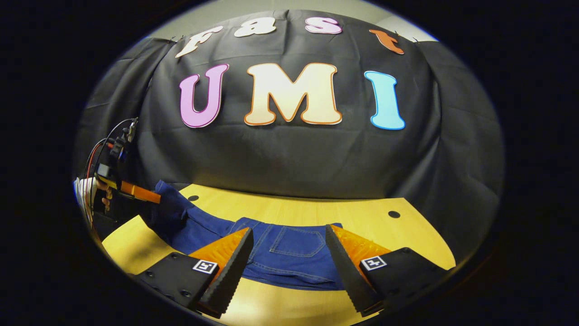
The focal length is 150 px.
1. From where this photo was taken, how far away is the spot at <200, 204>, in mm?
498 millimetres.
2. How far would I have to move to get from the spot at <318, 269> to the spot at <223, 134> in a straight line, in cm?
59.8 centimetres.
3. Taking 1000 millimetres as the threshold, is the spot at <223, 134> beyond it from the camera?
No.
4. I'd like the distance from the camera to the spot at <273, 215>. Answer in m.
0.473 metres.
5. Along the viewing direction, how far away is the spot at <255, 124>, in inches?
19.9 inches.
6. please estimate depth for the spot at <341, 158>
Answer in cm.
51.8 centimetres.
